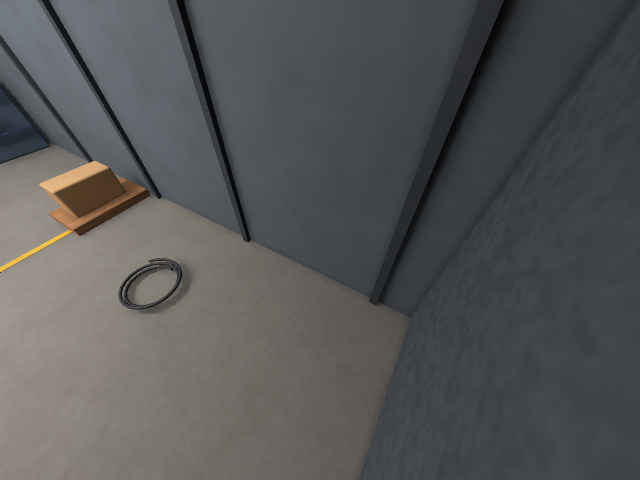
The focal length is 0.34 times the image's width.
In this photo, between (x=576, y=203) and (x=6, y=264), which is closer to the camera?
(x=576, y=203)

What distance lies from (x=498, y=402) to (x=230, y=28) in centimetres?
158.4

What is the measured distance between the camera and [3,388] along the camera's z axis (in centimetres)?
146.1

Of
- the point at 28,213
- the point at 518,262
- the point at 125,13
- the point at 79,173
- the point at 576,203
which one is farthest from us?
the point at 28,213

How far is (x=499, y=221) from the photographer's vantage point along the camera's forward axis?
2.695 ft

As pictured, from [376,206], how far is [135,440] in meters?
1.85

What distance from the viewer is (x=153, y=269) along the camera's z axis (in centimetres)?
207.0

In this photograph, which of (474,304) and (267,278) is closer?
(474,304)

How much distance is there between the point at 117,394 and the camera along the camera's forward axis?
1.46 metres

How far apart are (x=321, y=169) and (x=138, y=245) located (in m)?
1.99

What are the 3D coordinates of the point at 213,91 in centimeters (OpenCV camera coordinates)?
(-60.8, -84.8, 136.4)

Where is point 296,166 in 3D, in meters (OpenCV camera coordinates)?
(-0.139, -0.436, 1.418)

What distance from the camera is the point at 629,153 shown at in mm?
377

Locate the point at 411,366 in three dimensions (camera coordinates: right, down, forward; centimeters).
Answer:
(44.5, 61.6, 116.3)

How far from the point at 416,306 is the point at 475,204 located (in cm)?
91.7

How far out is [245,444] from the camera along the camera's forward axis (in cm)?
131.5

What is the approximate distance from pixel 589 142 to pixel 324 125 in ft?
3.03

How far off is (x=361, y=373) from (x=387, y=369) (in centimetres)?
17.8

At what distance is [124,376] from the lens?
4.988ft

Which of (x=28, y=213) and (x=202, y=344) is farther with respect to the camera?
(x=28, y=213)

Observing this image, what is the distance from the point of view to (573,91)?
0.68 m

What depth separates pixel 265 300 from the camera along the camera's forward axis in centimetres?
190.0

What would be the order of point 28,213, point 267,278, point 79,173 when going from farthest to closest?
1. point 28,213
2. point 79,173
3. point 267,278
